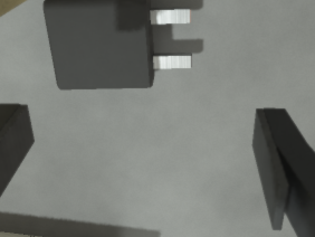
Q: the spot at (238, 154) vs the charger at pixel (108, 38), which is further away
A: the spot at (238, 154)
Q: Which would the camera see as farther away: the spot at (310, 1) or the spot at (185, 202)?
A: the spot at (185, 202)
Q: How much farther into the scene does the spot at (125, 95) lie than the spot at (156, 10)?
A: about 3.7 cm
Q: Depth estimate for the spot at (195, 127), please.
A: about 20.8 cm
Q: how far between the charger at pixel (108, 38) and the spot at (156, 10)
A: about 2.4 cm
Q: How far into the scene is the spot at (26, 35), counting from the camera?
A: about 18.7 cm
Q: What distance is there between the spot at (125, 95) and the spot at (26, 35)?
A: about 5.8 cm
